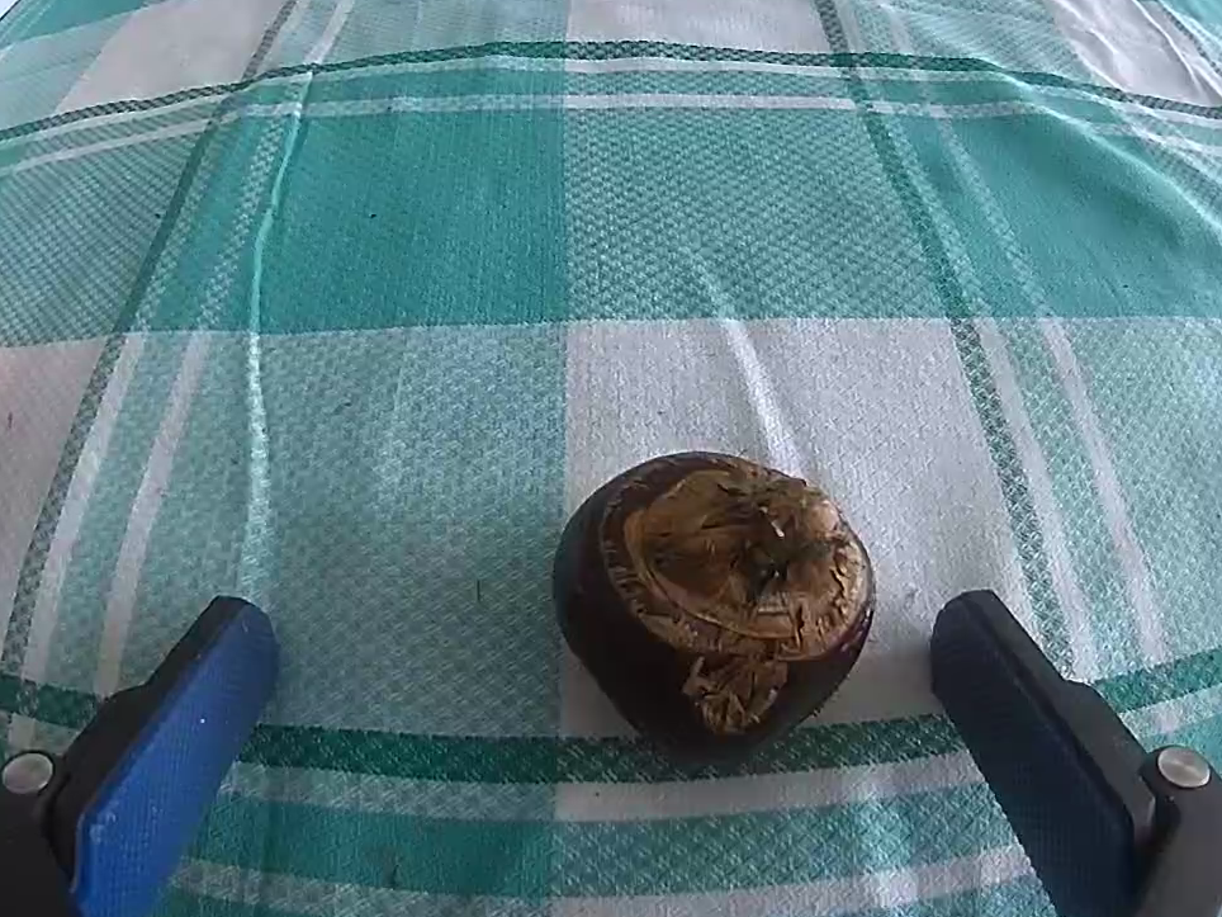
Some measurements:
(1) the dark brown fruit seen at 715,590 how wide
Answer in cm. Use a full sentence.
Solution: From the image, the width of the dark brown fruit seen at 715,590 is estimated at 3.8 centimetres.
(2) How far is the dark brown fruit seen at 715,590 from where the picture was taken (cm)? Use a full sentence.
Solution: The camera is separated from the dark brown fruit seen at 715,590 by 9.2 centimetres.
